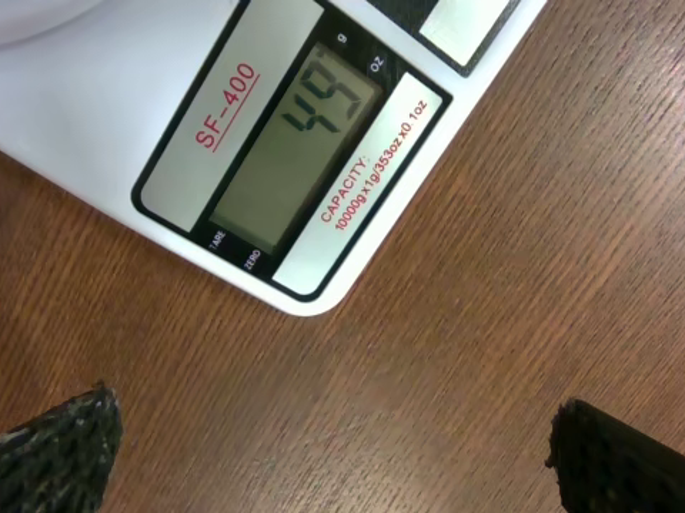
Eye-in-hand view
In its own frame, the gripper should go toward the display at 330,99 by 0.3 cm to the left and 5.7 cm up.
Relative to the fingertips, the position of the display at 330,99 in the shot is higher.
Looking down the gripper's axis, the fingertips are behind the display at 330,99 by 5.1 cm.
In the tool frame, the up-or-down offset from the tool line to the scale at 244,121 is 5.2 cm up.
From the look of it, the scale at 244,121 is 11.5 cm from the camera.
